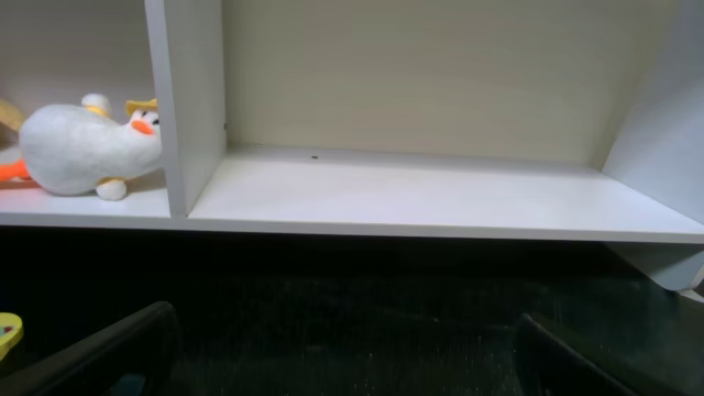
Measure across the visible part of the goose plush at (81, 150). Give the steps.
Physical span ≈ 8.8 cm
Opposite edges: (77, 193), (88, 95)
Span in pixels = √((88 - 77)² + (193 - 95)²) = 99 px
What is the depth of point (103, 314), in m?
0.320
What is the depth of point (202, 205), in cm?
32.1
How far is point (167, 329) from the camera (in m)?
0.090
